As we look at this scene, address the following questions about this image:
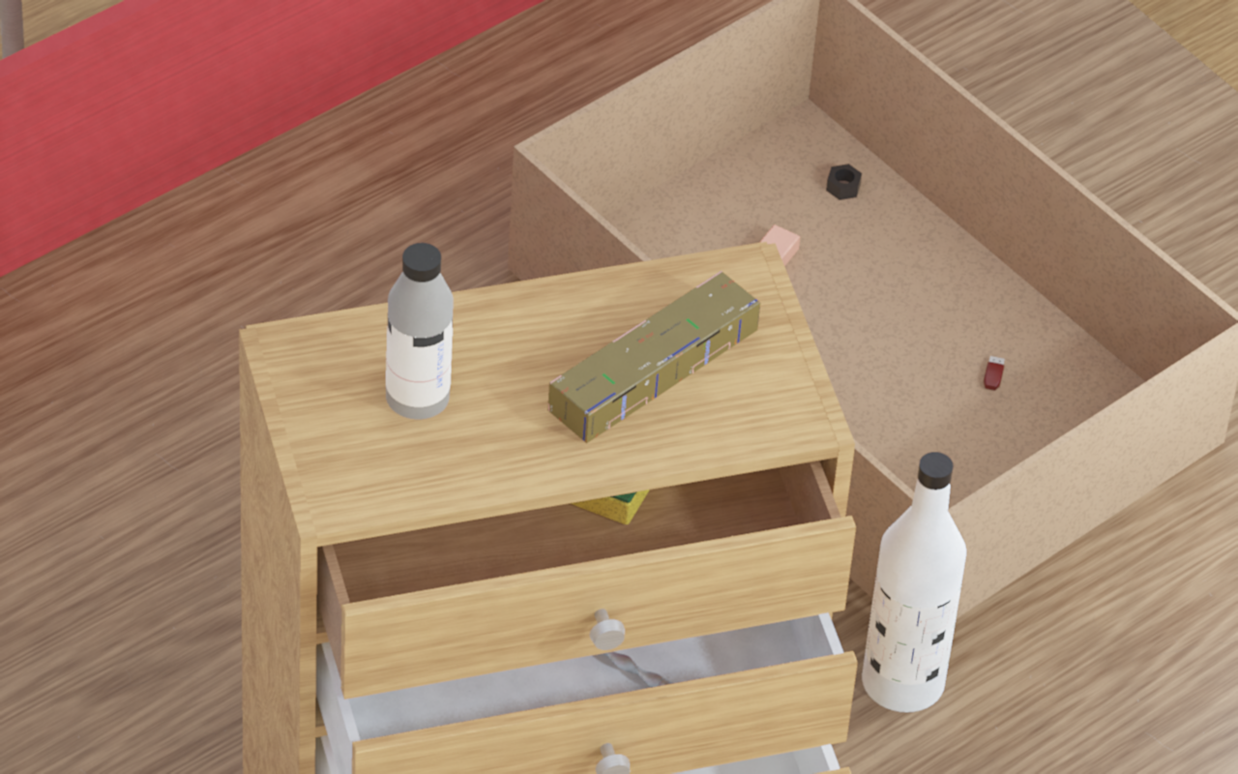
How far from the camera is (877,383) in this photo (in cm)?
470.7

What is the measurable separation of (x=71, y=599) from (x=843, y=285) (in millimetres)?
844

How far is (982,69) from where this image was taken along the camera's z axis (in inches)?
197.30

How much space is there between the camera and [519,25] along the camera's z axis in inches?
197.59

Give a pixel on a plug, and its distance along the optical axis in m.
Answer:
[993,373], 4.711 m

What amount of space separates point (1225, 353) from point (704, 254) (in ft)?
2.56

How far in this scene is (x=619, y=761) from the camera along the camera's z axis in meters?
3.83

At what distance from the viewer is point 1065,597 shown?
4.54m

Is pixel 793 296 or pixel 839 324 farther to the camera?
pixel 839 324

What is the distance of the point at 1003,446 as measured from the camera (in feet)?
15.29

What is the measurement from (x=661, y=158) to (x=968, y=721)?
724 millimetres

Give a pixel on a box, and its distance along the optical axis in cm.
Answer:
(653, 356), 384.2 cm

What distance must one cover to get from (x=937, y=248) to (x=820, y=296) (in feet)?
0.46

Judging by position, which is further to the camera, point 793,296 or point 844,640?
point 844,640

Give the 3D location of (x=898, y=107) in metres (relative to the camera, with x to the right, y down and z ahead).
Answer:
(0.278, -0.278, 4.842)

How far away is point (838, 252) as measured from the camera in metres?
4.82

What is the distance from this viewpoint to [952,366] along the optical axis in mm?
4728

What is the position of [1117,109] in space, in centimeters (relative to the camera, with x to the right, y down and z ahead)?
(51.1, -28.4, 498.2)
